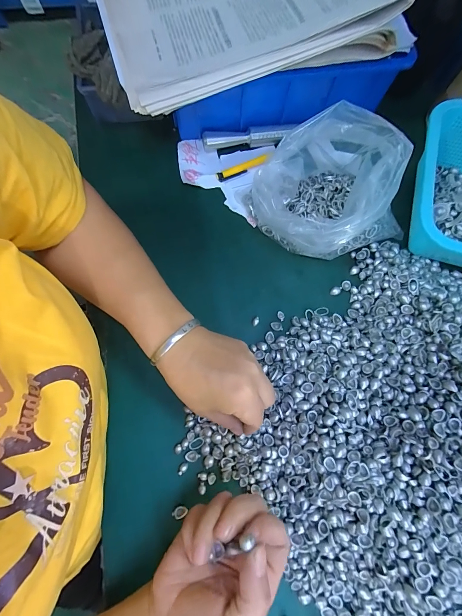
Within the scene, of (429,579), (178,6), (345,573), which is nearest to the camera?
(429,579)

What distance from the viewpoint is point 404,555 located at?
9.87 inches

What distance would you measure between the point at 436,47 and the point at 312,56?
0.654 feet

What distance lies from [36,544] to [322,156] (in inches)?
16.95

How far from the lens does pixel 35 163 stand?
19.8 cm

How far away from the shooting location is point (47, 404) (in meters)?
0.180

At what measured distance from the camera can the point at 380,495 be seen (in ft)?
0.859

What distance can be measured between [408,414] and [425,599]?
0.142 m

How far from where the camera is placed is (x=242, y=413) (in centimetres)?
23.9

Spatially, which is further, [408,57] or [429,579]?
[408,57]

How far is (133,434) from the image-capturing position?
296 mm

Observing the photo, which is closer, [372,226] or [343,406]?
[343,406]

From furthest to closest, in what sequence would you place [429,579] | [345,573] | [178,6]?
[178,6], [345,573], [429,579]

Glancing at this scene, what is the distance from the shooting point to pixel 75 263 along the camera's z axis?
0.836 ft

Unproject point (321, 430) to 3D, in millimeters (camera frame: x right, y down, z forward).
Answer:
(84, 112, 270)

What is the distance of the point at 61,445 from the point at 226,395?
11.4cm

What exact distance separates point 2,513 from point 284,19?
45.1cm

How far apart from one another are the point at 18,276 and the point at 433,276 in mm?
389

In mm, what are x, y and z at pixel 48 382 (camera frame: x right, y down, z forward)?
(-112, 45, 179)

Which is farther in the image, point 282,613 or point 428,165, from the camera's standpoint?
point 428,165

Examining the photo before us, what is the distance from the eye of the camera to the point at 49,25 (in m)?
1.634

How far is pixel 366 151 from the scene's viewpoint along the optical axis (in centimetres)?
29.6

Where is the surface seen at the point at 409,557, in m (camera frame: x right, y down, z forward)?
(0.151, 0.211, 0.249)
